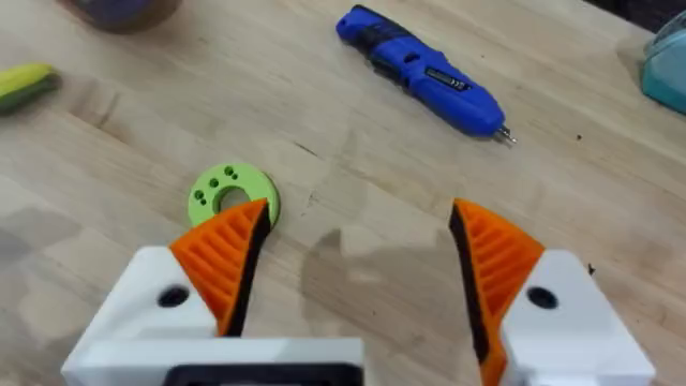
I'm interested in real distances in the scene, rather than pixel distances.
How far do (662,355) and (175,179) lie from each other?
1.876 ft

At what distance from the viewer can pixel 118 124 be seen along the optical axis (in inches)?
17.94

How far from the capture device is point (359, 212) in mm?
443

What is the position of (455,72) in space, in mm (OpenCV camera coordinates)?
(118, -126, 430)

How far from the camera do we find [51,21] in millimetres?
478

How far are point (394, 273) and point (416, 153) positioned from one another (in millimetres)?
140

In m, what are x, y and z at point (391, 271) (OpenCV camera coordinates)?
(0.049, 0.093, 0.433)

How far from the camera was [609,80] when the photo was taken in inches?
18.91

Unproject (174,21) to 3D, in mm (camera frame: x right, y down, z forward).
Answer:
(-213, -203, 480)

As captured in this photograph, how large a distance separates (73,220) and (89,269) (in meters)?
0.059

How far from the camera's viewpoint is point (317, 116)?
0.462 metres

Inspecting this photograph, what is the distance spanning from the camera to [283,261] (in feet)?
1.417

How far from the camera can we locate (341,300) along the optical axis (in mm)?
426

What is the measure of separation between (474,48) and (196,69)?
1.109 feet

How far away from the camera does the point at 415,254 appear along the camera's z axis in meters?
0.436

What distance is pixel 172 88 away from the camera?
0.464 m

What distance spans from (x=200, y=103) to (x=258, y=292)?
229mm

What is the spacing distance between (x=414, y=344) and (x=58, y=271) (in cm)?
39.4
